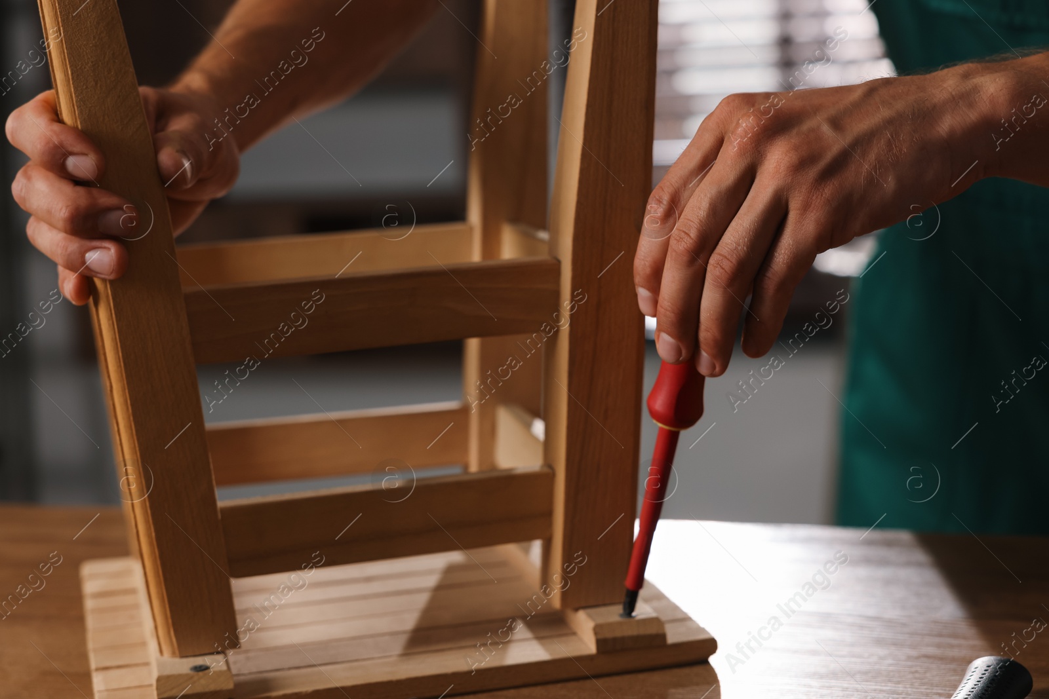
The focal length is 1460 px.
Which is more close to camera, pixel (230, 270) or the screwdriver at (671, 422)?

the screwdriver at (671, 422)

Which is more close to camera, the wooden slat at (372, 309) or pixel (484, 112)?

the wooden slat at (372, 309)

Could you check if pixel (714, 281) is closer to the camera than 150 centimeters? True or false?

true

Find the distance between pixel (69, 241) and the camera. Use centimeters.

66.1 centimeters

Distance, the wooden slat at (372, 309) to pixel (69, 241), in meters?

0.141 meters

